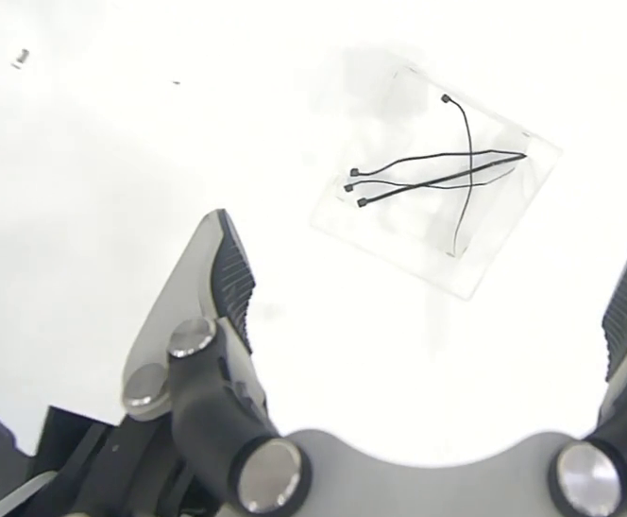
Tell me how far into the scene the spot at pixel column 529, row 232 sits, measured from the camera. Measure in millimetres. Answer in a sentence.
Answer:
The distance from the camera to the spot at pixel column 529, row 232 is 227 mm.
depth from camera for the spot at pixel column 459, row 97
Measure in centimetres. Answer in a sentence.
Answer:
The spot at pixel column 459, row 97 appears at a camera distance of 20.4 cm.
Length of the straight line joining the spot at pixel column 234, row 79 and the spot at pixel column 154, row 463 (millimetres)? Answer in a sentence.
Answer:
The vector from the spot at pixel column 234, row 79 to the spot at pixel column 154, row 463 has a length of 190 mm.
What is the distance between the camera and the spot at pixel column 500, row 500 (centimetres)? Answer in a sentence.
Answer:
The spot at pixel column 500, row 500 has a depth from the camera of 5.7 cm.
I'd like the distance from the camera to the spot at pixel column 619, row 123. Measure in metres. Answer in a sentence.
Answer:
The depth of the spot at pixel column 619, row 123 is 0.186 m.
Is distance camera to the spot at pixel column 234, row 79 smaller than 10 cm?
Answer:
no
